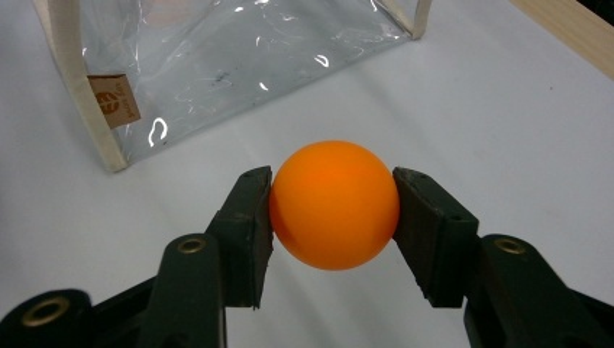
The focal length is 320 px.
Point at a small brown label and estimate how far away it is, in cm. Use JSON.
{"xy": [112, 89], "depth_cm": 16.6}
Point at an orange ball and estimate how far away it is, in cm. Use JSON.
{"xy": [333, 199], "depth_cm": 7.2}
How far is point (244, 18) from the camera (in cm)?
25.6
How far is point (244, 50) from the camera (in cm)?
24.1
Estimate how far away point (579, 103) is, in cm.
23.3
